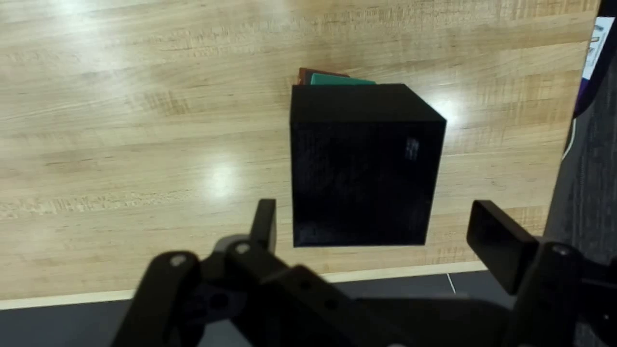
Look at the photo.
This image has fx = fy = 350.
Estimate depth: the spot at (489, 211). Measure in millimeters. 143 mm
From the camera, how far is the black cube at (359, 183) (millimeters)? 153 mm
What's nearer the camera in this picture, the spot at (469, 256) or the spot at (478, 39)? the spot at (478, 39)
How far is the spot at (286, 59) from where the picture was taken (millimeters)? 338 mm
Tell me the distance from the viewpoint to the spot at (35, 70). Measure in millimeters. 347 mm
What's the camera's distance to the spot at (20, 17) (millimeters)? 324 mm
